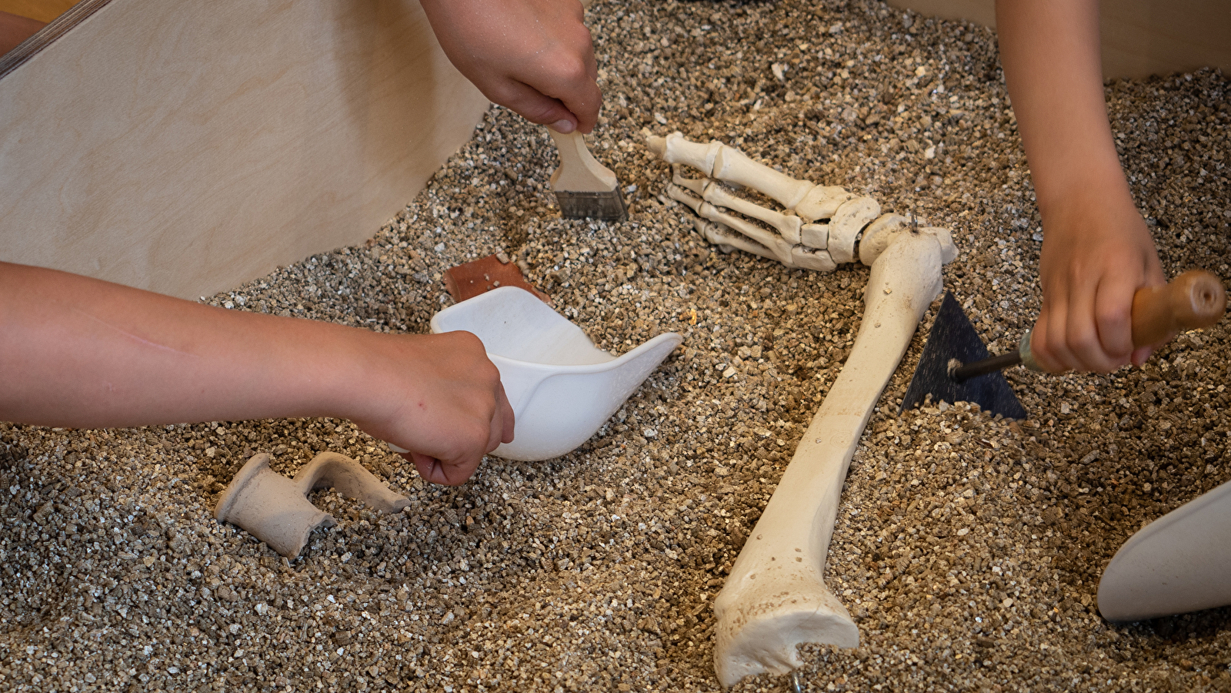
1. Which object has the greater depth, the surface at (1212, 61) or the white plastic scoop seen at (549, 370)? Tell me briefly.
The farther one is the surface at (1212, 61).
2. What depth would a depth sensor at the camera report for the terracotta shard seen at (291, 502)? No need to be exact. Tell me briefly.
The camera is 0.76 metres from the terracotta shard seen at (291, 502).
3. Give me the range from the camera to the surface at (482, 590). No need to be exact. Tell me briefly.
About 0.77 metres.
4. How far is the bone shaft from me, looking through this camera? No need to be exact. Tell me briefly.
Depth: 0.80 metres.
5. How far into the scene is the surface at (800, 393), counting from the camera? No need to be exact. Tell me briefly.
0.88 metres or so.
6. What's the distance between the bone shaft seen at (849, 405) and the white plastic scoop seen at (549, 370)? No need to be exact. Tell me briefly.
About 0.20 metres, straight-line.
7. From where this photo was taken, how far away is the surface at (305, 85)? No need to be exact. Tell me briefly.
The surface at (305, 85) sits about 0.91 metres away.
